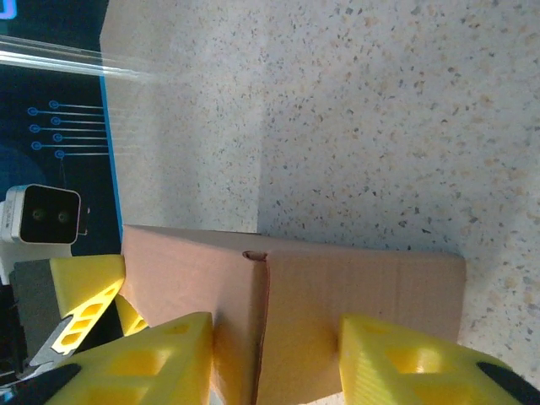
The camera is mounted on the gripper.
### what is distance of the point at (210, 298) to the camera
In centimetres, please. Round it. Digits only.
10

### From the camera's point of view, which is nearer: the point at (91, 162) or the point at (521, 357)?
point at (521, 357)

### What's the length of the vector from the point at (347, 223) to the point at (210, 298), in centimetres? Round it. Digits only.
11

### I'm trying to tell which is farther from the camera, the point at (494, 137) or the point at (347, 223).
point at (347, 223)

